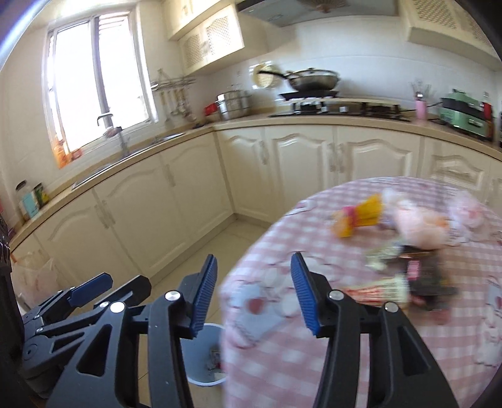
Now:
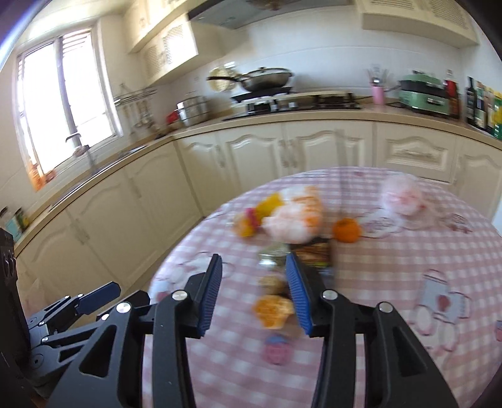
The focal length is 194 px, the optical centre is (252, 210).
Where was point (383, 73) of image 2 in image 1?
[426, 88]
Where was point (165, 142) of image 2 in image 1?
[205, 132]
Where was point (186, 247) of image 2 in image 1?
[272, 244]
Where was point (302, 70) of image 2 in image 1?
[347, 76]
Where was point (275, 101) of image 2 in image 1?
[322, 103]
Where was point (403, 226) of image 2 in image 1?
[469, 238]
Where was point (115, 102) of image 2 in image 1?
[152, 87]
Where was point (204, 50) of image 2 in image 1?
[249, 44]
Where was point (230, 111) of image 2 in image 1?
[272, 109]
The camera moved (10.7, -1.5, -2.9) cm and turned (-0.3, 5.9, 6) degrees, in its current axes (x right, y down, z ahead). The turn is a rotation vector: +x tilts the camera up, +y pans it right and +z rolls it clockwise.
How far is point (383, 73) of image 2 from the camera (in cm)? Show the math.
Same point in image 1: (426, 88)
Lens distortion: too large to triangulate
Depth ~ 73.6 cm
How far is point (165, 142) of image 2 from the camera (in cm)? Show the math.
Same point in image 1: (205, 132)
Lens distortion: too large to triangulate
Depth ~ 114.6 cm
